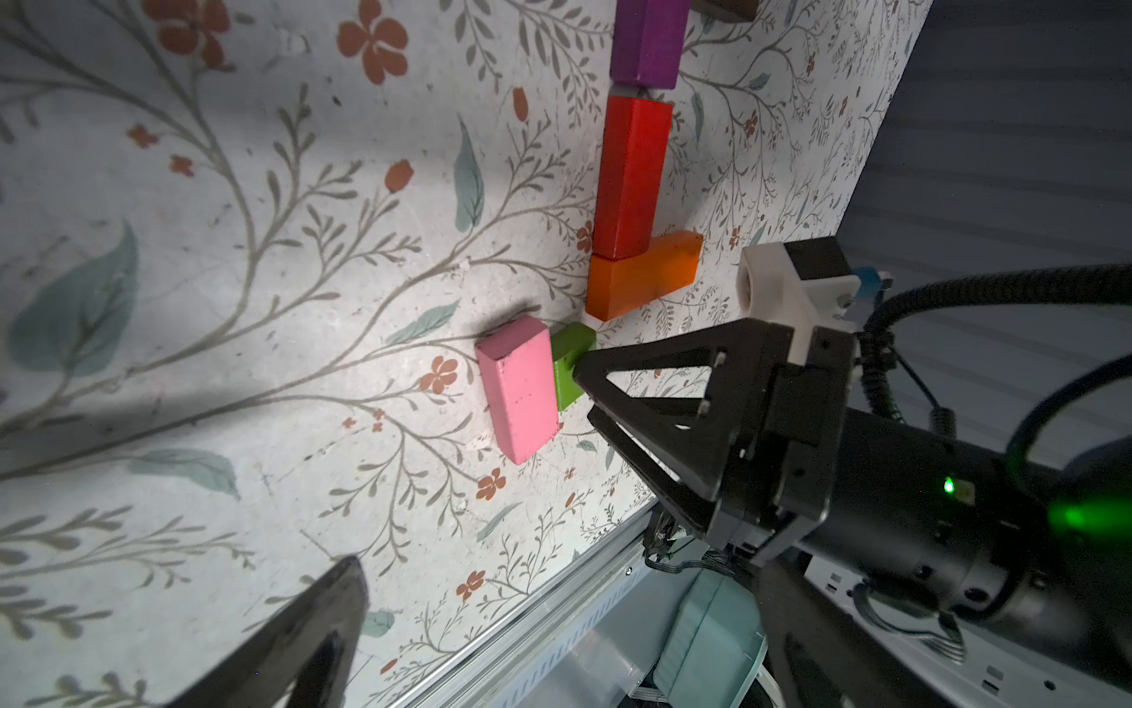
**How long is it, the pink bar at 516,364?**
5.9 centimeters

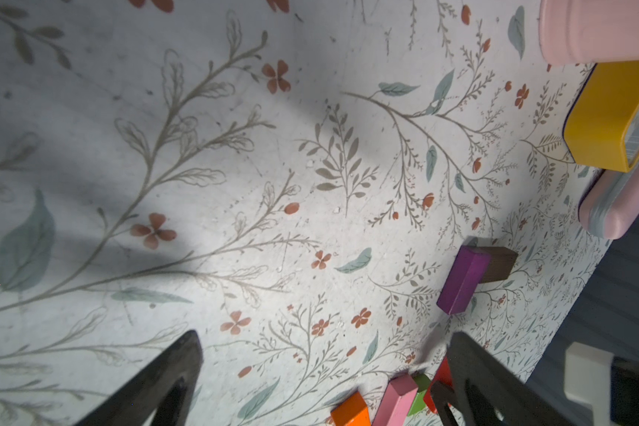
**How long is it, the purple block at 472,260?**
6.1 centimeters

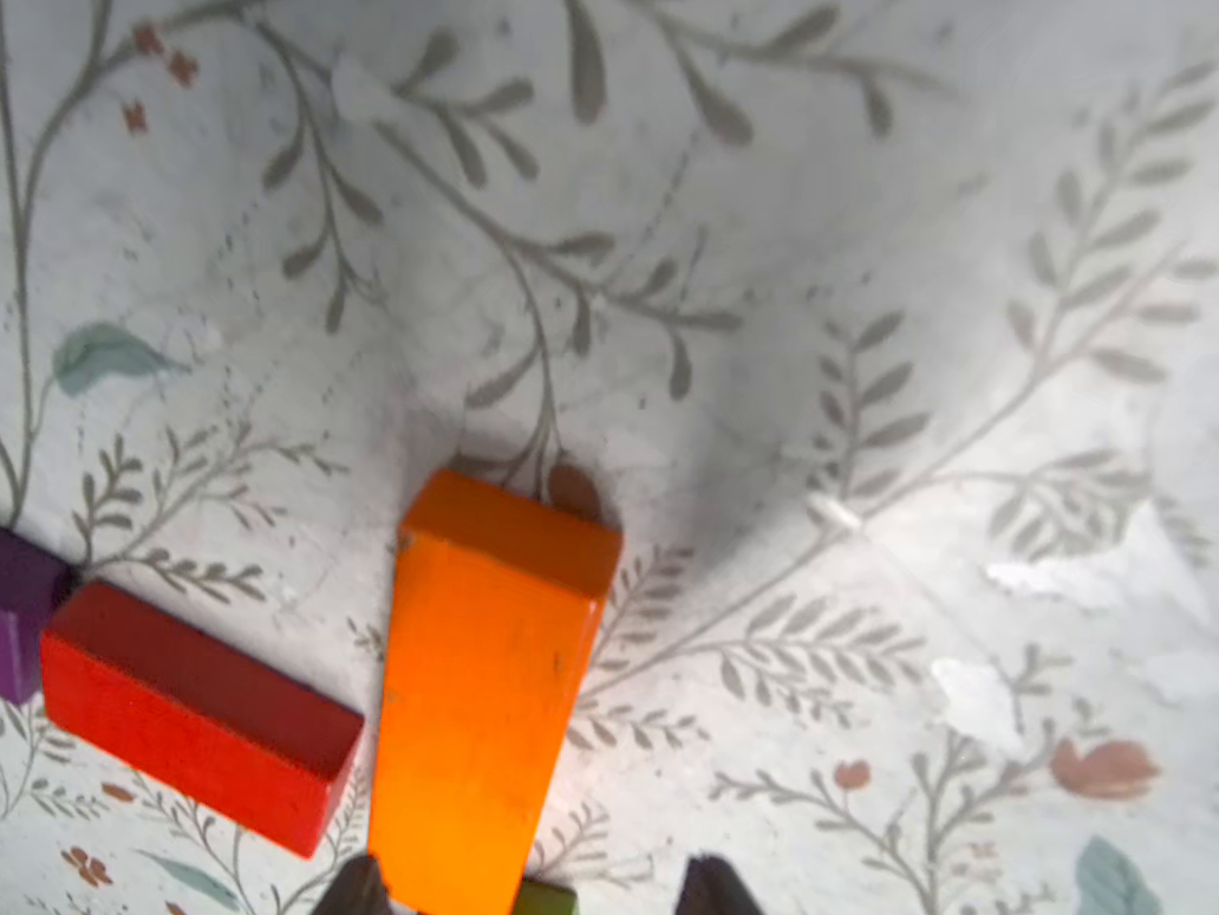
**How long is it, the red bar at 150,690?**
6.1 centimeters

